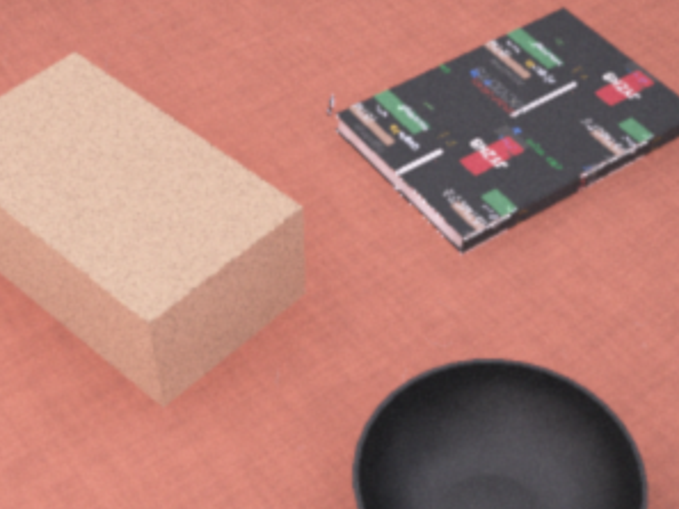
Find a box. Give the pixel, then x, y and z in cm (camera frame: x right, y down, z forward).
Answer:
(120, 222), at (-12.4, -1.8, 73.7)

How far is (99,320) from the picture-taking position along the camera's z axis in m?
0.74

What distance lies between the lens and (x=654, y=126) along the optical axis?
2.898 feet

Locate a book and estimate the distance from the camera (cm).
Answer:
(515,126), 88.3 cm

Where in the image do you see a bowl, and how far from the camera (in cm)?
(499,487), 70.6 cm

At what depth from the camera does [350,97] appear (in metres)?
0.93

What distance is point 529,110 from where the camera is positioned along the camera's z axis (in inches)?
35.20

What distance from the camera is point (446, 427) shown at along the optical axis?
0.72 m

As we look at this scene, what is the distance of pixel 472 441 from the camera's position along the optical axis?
719 mm

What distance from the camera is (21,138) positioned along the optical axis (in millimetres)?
784
